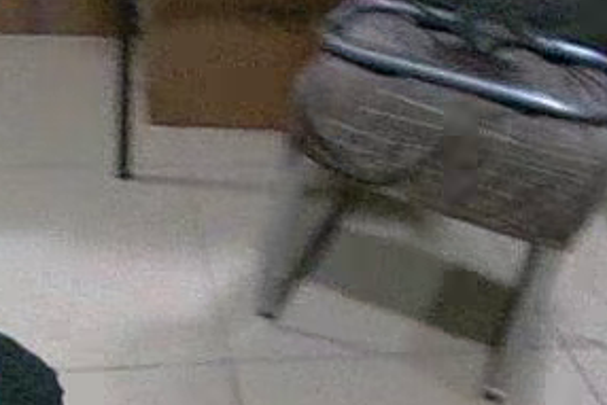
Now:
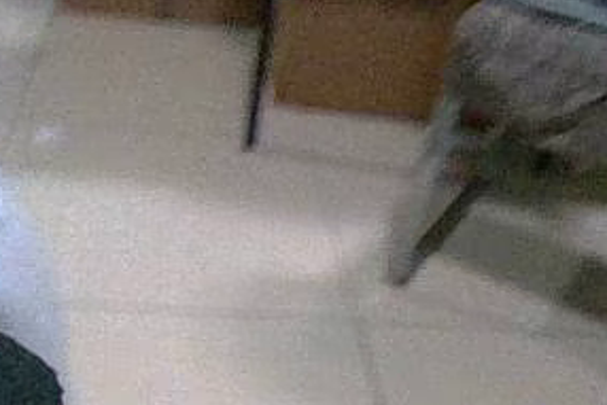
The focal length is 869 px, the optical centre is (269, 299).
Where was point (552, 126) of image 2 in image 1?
[392, 179]
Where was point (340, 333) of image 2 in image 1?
[211, 377]
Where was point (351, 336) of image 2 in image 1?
[221, 378]
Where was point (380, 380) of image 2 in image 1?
out of view
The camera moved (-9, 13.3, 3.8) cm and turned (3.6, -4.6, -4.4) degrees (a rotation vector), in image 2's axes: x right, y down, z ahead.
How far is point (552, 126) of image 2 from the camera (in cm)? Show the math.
In image 1: (392, 179)
Lens distortion: small
Without the rotation = (392, 179) rotated by (-3.6, 4.6, 4.4) degrees = (470, 245)
Parallax in y = 245 - 126 = 119 px
Pixels from centre = 245 - 299 = -54 px
Depth = (focal length × move down - pixels from centre × move ahead) / parallax = (869 × 13.3 - (-54) × 3.8) / 119 = (11557.7 - (-205.2)) / 119 = 11762.9 / 119 = 98.8 cm
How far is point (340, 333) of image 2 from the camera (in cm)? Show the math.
In image 1: (211, 377)
Lens distortion: small
Without the rotation = (211, 377) rotated by (-3.6, 4.6, 4.4) degrees = (273, 430)
Parallax in y = 430 - 333 = 97 px
Pixels from centre = 430 - 299 = 131 px
Depth = (focal length × move down - pixels from centre × move ahead) / parallax = (869 × 13.3 - 131 × 3.8) / 97 = (11557.7 - 497.8) / 97 = 11059.9 / 97 = 114.0 cm
